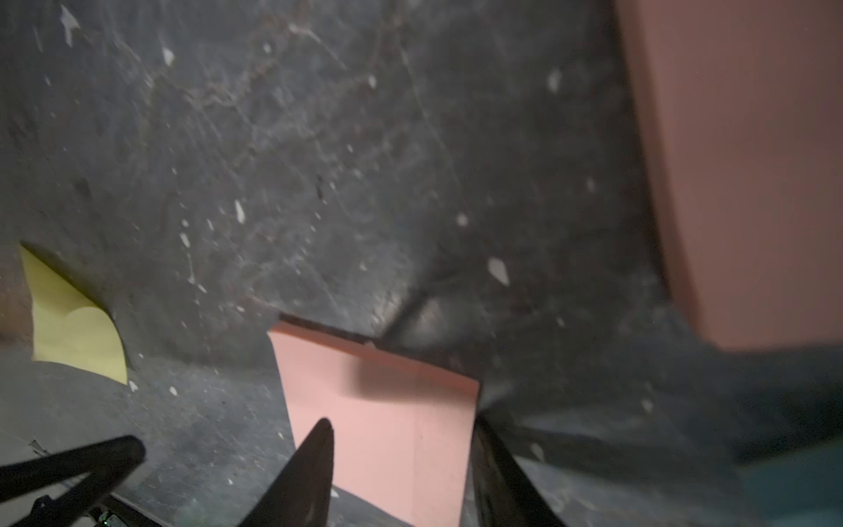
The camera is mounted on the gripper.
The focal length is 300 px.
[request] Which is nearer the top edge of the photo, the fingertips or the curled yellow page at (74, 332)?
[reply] the curled yellow page at (74, 332)
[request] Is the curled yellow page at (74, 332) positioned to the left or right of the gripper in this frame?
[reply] left
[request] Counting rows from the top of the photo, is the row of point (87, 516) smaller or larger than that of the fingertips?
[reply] larger
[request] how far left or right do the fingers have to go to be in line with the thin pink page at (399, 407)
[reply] 3 mm to the left
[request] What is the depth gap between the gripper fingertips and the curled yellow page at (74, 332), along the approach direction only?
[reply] 79 mm
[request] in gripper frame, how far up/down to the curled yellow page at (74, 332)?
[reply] 27 mm down
